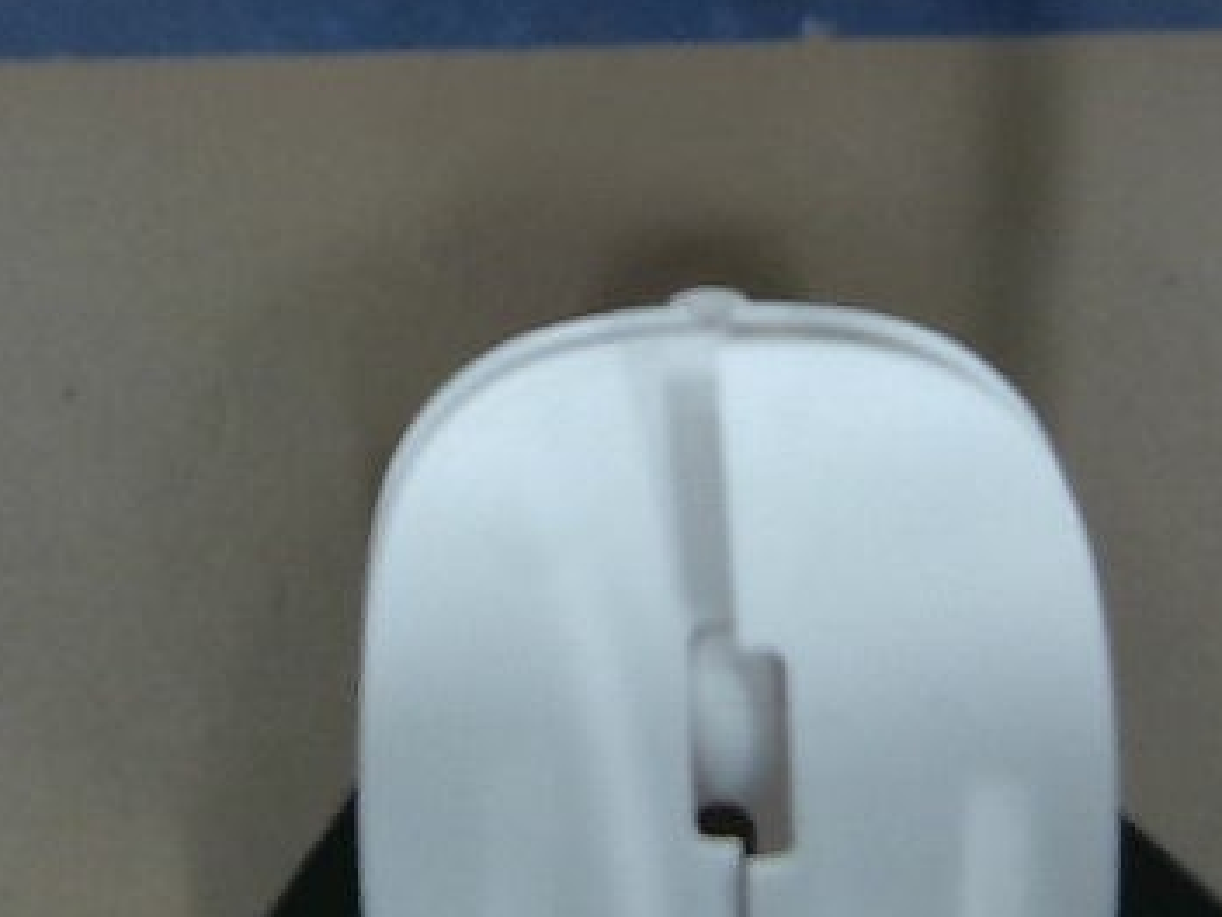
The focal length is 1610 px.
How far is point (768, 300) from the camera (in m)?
0.142
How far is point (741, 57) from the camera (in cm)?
13.6
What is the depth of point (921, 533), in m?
0.126
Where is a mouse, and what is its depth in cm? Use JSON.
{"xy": [737, 745], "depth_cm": 12.5}
